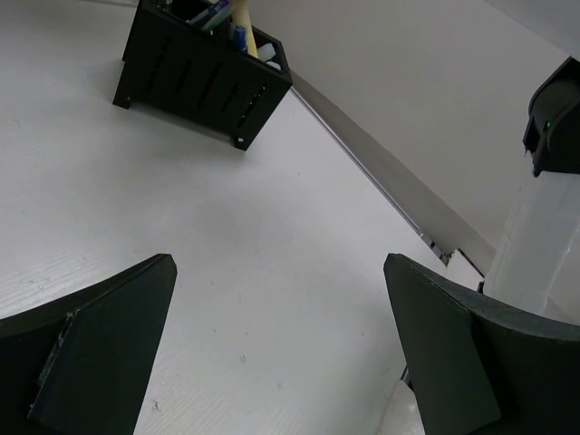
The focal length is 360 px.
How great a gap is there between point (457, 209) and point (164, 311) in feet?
2.341

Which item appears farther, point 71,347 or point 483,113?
point 483,113

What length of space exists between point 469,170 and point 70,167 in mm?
670

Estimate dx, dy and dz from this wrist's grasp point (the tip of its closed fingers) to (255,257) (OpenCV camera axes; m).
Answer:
(-0.040, 0.026, 0.280)

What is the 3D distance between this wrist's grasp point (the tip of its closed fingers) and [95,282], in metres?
0.235

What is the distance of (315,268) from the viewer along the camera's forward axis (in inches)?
18.88

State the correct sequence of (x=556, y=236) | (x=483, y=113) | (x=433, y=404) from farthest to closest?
(x=483, y=113)
(x=556, y=236)
(x=433, y=404)

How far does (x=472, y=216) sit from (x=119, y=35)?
0.710 meters

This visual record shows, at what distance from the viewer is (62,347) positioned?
0.078 m

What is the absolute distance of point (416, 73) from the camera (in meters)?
0.682

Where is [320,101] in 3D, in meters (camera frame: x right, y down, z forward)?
(0.062, -0.268, 0.788)

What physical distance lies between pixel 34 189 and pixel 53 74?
173 millimetres

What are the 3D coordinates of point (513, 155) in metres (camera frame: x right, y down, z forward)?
(0.409, -0.125, 0.651)

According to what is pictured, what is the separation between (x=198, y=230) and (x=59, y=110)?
0.202 meters

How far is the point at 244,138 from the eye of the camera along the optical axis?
20.22 inches

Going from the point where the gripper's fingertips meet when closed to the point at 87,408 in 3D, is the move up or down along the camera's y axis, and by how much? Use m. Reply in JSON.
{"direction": "down", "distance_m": 0.030}

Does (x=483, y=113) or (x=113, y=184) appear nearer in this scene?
(x=113, y=184)

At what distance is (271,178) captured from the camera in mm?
537

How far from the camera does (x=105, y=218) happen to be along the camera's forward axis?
13.70 inches

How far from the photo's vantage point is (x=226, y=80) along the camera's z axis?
437mm

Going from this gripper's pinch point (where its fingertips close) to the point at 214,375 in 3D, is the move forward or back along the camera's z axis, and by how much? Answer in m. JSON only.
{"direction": "forward", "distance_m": 0.173}

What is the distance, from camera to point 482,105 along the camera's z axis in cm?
64.8

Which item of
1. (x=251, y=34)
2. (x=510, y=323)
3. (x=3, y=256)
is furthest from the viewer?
(x=251, y=34)

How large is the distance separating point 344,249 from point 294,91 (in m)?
0.403

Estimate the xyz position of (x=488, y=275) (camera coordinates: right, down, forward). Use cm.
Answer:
(23.2, 6.3, 41.6)

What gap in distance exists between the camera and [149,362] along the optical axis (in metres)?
0.125

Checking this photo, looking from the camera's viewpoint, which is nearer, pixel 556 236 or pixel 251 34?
pixel 556 236
